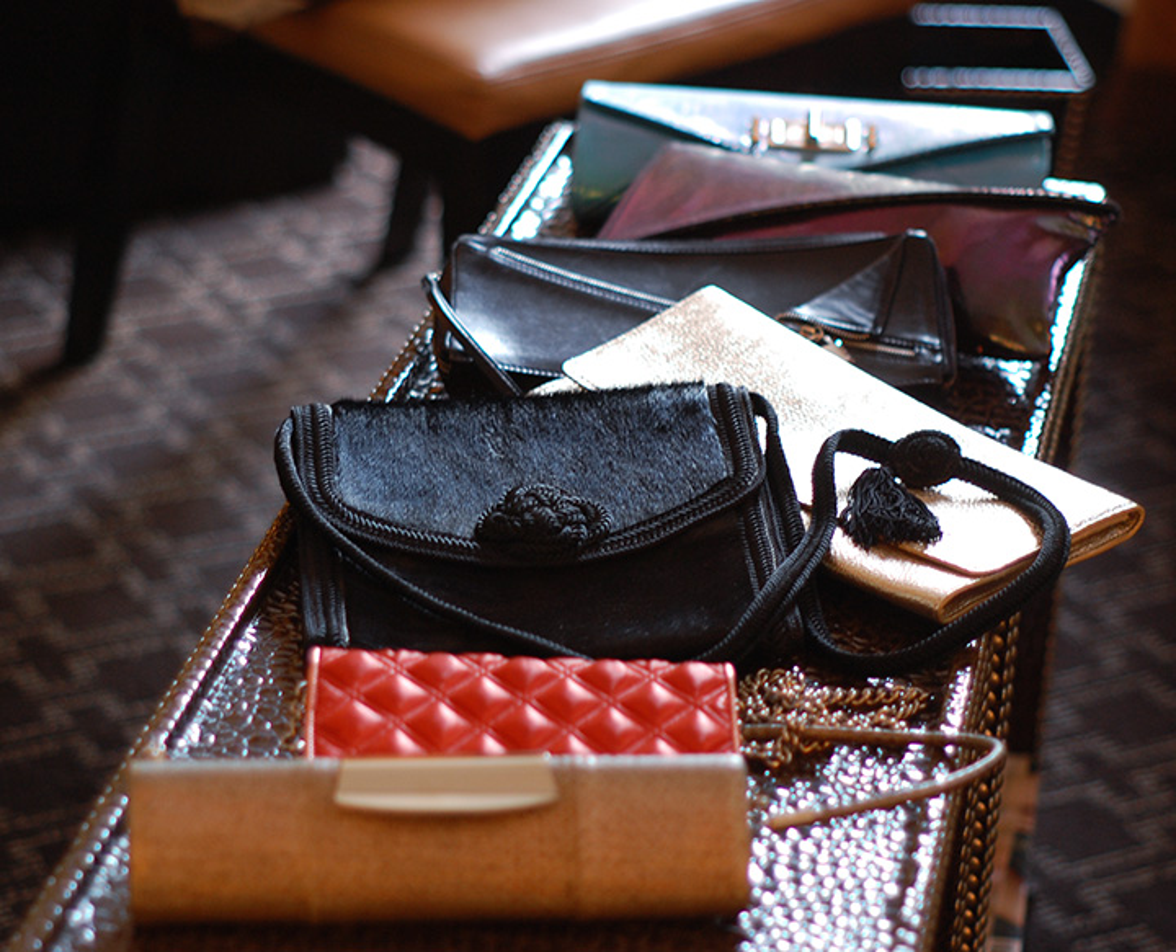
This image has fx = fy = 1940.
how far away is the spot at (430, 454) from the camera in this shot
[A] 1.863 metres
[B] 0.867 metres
B
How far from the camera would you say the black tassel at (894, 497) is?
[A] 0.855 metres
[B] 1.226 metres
A
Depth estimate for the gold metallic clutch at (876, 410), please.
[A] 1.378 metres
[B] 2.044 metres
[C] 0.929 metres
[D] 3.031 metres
C
